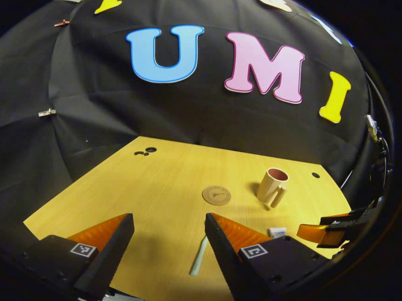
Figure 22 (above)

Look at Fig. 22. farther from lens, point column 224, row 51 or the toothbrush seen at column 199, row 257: Point column 224, row 51
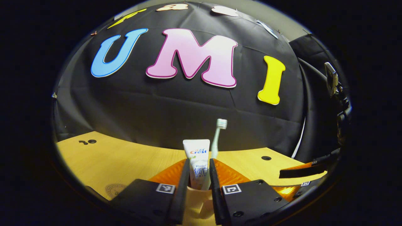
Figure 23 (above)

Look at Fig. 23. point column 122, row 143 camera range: 33.5 centimetres
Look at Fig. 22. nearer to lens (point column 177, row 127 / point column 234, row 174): Point column 234, row 174
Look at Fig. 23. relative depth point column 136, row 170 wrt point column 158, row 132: -19.2 centimetres
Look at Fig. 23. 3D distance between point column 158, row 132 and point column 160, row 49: 39.9 centimetres
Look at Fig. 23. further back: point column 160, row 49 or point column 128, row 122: Point column 128, row 122
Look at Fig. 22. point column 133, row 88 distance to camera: 57.0 centimetres
